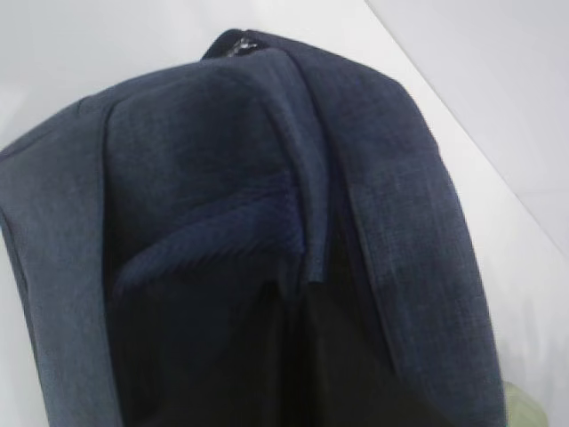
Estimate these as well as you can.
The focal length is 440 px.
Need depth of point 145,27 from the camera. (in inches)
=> Approx. 11.1 in
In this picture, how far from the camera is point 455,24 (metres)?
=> Approx. 0.424 m
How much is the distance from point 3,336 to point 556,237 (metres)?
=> Approx. 0.721 m
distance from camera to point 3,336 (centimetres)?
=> Approx. 21.8 cm
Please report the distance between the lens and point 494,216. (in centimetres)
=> Approx. 56.4 cm
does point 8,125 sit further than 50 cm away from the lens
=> Nope
